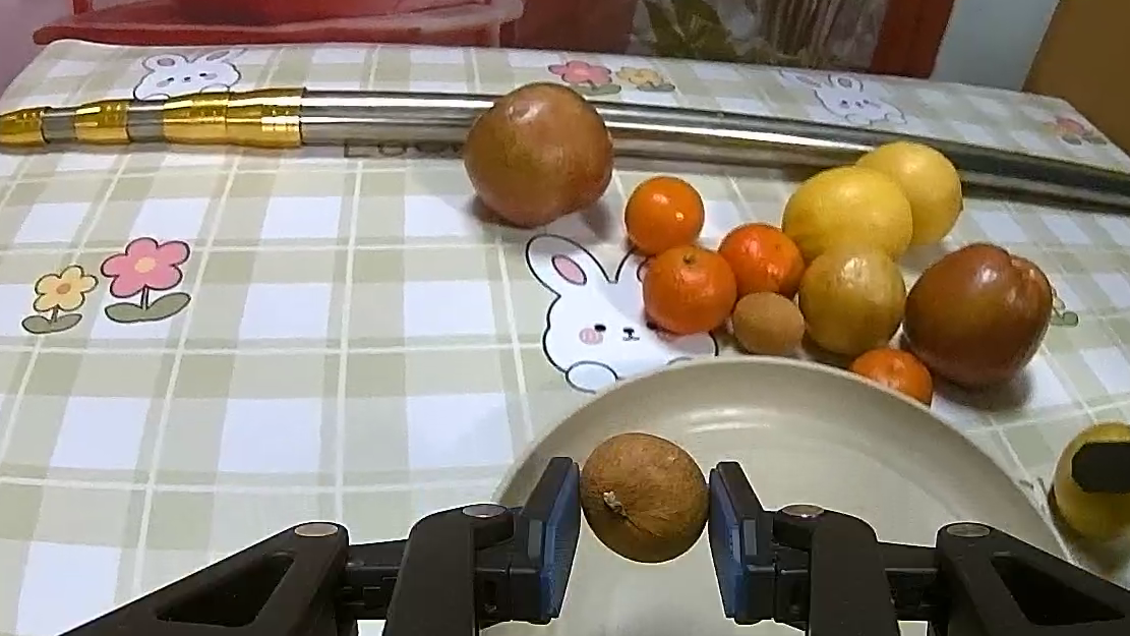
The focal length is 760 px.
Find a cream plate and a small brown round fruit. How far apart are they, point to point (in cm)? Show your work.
Cream plate: pixel (807, 425), depth ≈ 27.0 cm
Small brown round fruit: pixel (644, 497), depth ≈ 14.7 cm
Gap across the image ≈ 6.0 cm
Depth gap = 27.0 − 14.7 = 12.3 cm
Total distance = √(gap across the image² + depth gap²) = √(6.0² + 12.3²) = 13.7 cm
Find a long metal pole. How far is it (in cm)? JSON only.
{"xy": [756, 125], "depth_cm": 41.4}
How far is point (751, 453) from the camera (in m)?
0.261
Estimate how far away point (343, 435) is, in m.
0.243
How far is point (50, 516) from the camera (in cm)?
18.6
